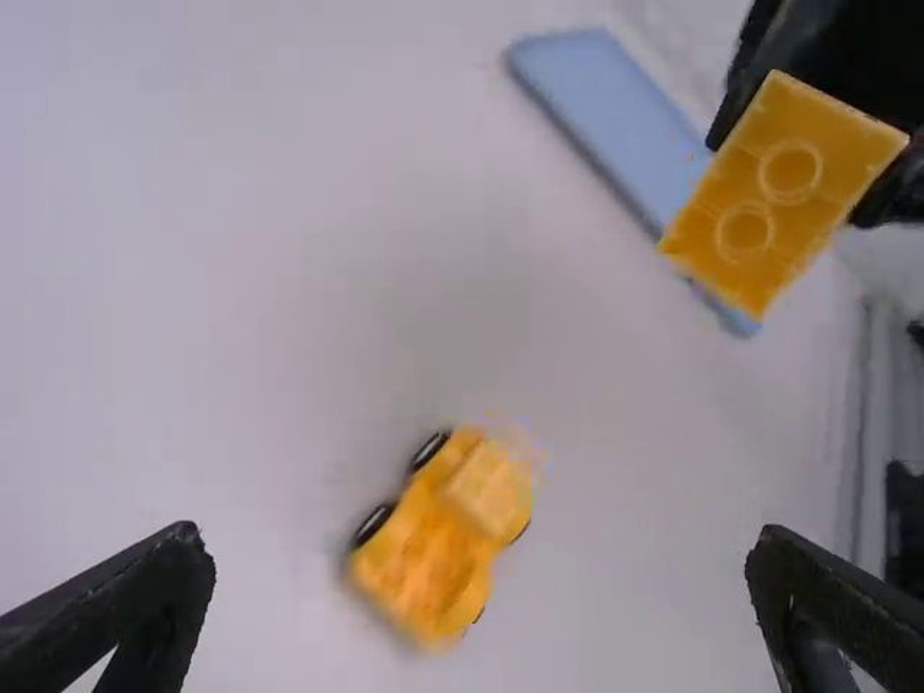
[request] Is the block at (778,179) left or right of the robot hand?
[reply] Going by the photo, right.
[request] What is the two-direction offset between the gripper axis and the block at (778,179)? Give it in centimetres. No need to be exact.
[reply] It's 7 cm right and 5 cm up in the gripper's frame.
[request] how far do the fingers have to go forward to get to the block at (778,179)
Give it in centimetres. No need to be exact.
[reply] Around 5 cm forward.
